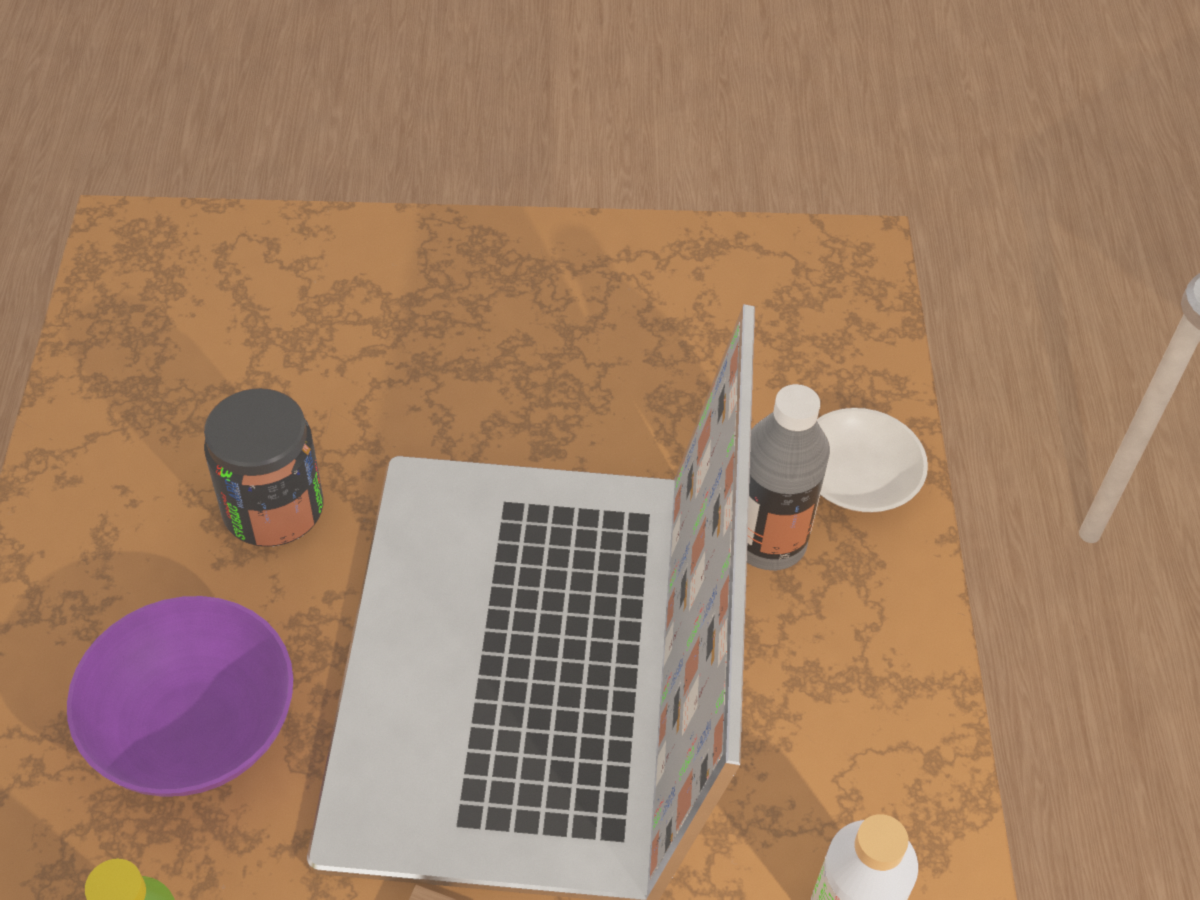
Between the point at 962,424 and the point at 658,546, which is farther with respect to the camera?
the point at 962,424

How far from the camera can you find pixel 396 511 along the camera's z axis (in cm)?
120.0

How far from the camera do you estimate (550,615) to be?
1.148 meters

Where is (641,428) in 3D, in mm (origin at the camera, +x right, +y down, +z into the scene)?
(33, -17, 1271)

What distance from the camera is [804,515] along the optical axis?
1.144m

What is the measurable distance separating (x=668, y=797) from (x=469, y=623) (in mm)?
214

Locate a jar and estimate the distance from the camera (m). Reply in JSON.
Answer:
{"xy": [263, 467], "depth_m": 1.113}

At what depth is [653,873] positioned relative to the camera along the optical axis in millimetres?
1014

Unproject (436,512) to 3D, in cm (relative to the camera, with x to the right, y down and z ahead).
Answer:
(-12.3, 4.7, 120.1)

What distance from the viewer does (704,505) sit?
1072 millimetres

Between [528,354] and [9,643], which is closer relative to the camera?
[9,643]

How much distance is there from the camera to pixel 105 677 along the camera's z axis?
1090 mm

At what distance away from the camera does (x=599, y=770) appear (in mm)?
1076

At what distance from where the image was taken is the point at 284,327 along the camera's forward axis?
4.340 feet

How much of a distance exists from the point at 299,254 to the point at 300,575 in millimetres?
329

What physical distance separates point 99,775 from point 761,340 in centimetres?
62.0

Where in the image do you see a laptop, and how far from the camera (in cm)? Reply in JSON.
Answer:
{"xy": [546, 669], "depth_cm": 112.2}

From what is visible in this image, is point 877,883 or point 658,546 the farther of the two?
point 658,546

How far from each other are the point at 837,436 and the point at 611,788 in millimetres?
355
